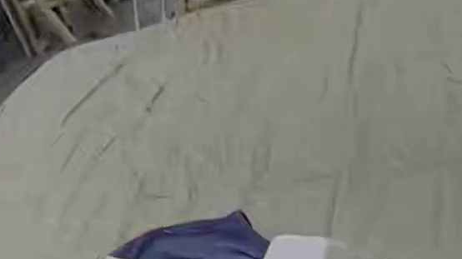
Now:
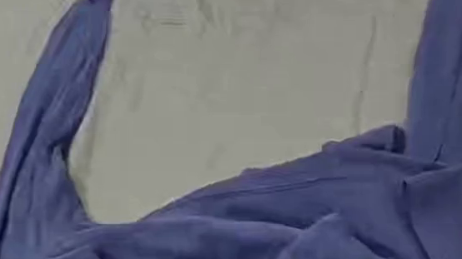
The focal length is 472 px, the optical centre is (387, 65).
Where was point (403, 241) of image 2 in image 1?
out of view
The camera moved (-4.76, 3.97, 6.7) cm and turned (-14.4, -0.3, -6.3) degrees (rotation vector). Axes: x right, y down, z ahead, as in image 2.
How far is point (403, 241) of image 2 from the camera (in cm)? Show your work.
Match in image 1: out of view, so can't triangulate
Depth ~ 28.5 cm
